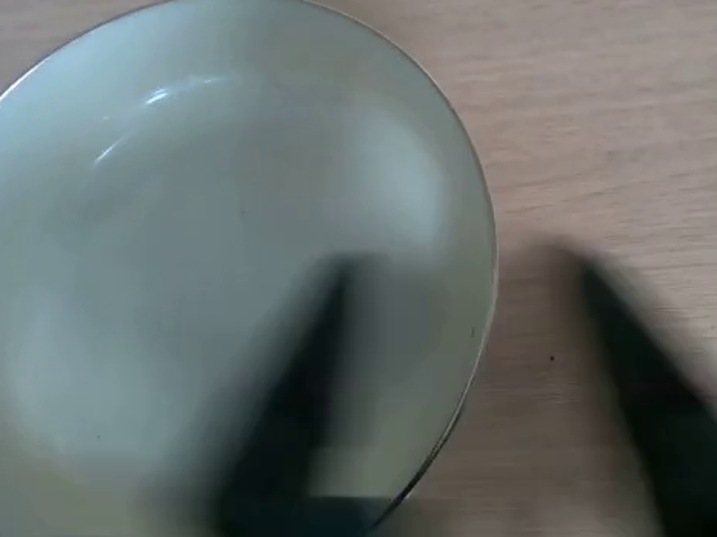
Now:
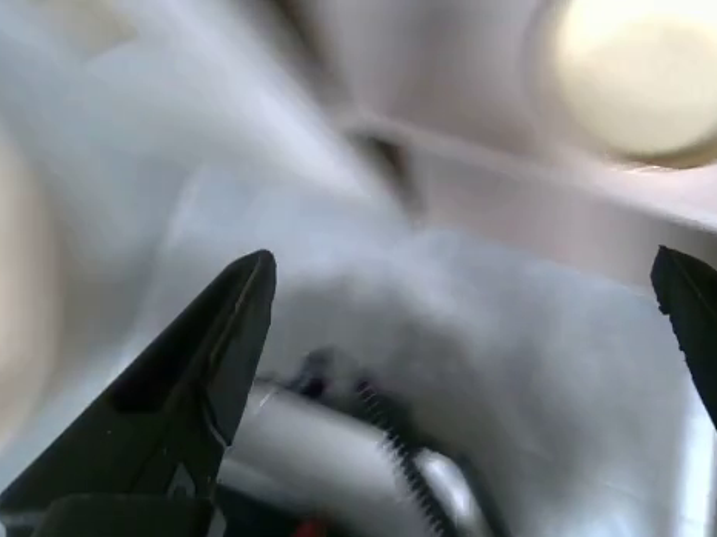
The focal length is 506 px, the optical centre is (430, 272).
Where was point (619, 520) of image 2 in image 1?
out of view
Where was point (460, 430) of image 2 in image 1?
out of view
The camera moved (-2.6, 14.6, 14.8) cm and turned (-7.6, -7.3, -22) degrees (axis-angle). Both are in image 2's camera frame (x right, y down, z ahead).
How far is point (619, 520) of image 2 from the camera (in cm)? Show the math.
In image 1: out of view, so can't triangulate
Depth ~ 67.2 cm
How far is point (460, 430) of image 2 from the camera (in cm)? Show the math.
In image 1: out of view, so can't triangulate
Depth ~ 73.0 cm
